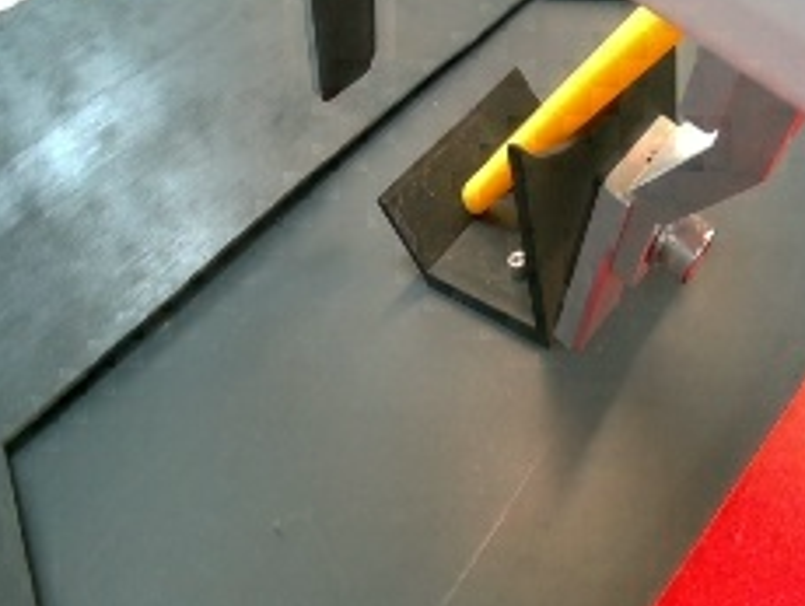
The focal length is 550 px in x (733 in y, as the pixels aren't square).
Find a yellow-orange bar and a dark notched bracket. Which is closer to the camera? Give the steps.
Yellow-orange bar: pixel (642, 40), depth ~ 19.1 cm
Dark notched bracket: pixel (547, 215), depth ~ 22.0 cm
Compare the depths: 19.1 < 22.0
Answer: yellow-orange bar
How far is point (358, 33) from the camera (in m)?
0.166
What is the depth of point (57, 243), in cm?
34.4
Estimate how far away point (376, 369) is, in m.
0.268
